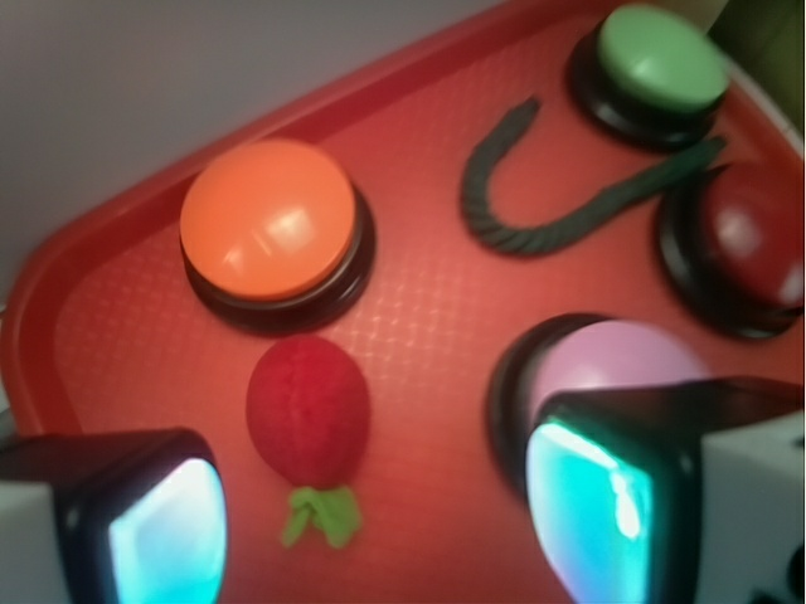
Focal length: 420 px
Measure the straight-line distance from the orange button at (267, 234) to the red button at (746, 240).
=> approximately 19.9 cm
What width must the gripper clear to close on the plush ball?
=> approximately 4.3 cm
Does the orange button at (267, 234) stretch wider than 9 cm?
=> no
